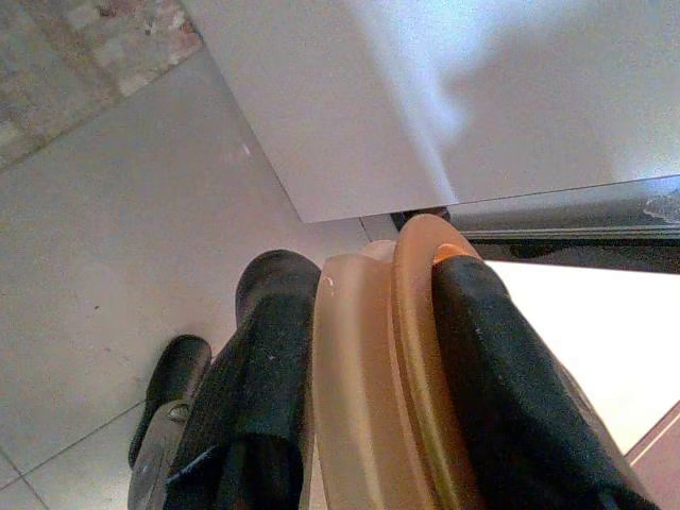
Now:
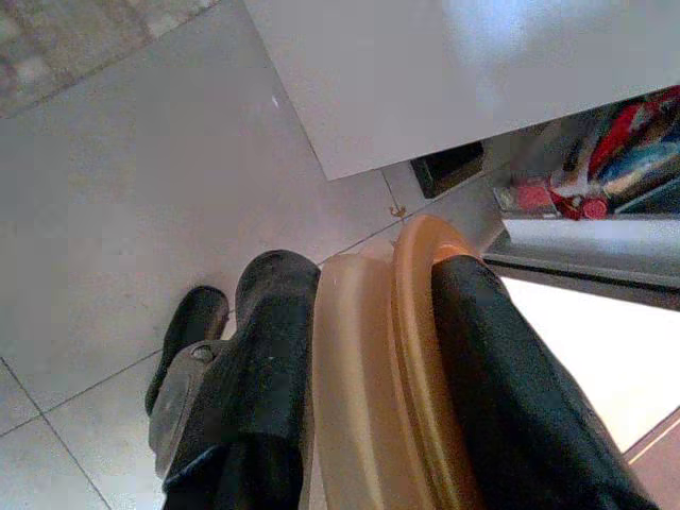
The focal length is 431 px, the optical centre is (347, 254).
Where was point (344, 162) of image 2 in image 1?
[315, 208]
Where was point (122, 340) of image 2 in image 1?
[103, 394]
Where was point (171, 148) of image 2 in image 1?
[145, 201]
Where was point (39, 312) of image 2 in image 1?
[17, 373]
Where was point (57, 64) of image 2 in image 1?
[29, 127]
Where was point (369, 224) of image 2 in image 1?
hidden
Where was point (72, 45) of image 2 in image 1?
[43, 108]
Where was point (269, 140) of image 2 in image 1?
[242, 188]
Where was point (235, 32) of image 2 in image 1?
[204, 85]
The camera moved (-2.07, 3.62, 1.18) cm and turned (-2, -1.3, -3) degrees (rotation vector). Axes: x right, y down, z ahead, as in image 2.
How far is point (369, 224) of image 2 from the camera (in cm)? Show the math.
Same point in image 1: hidden, so can't triangulate
Estimated depth ≈ 66.7 cm
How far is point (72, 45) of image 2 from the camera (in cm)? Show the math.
Same point in image 1: (43, 108)
Lens distortion: small
Corrected for the turn = (43, 108) rotated by (2, 1.3, 3) degrees = (62, 78)
Shift in y = 78 - 45 = 33 px
Pixels from centre = 78 - 254 = -176 px
Depth = (focal length × move down - pixels from centre × move ahead) / shift = (431 × 3.62 - (-176) × 1.18) / 33 = (1560.22 - (-207.68)) / 33 = 1767.9 / 33 = 53.6 cm
